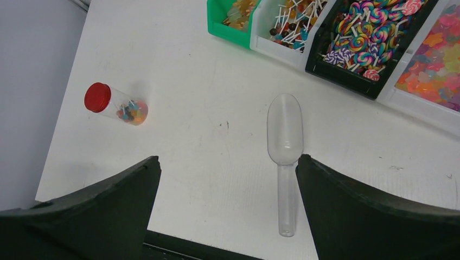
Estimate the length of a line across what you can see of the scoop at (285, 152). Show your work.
Physical size ≈ 24.9 cm
Edges: (284, 93), (288, 236)
Size in pixels = √((288 − 284)² + (236 − 93)²) = 143 px
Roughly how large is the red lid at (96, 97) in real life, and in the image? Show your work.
Physical size ≈ 6.2 cm
Edges: (92, 111), (102, 83)
Size in pixels = √((102 − 92)² + (111 − 83)²) = 30 px
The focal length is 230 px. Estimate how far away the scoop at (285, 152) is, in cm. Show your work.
Depth = focal length × physical size ÷ size in pixels = 230 × 24.9 ÷ 143 = 40.0 cm
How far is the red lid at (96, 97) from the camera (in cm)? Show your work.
Depth = focal length × physical size ÷ size in pixels = 230 × 6.2 ÷ 30 = 47.5 cm
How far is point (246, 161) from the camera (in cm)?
44.3
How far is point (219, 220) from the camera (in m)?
0.438
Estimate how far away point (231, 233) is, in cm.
42.3
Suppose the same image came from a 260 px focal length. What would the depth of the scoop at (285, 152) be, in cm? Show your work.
Depth = focal length × physical size ÷ size in pixels = 260 × 24.9 ÷ 143 = 45.3 cm
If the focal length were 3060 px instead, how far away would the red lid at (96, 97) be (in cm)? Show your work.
Depth = focal length × physical size ÷ size in pixels = 3060 × 6.2 ÷ 30 = 632.4 cm
